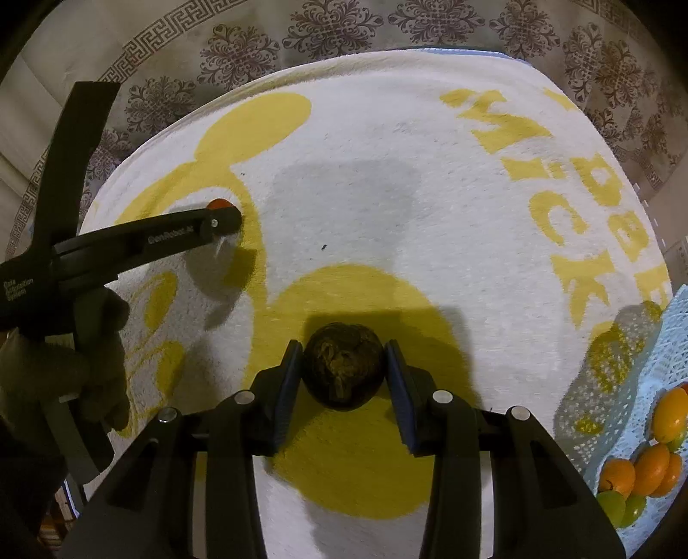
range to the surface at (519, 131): 0.15 m.
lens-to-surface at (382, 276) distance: 0.15 m.
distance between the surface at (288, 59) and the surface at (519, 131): 0.35 m.
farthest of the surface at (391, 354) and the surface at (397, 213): The surface at (397, 213).
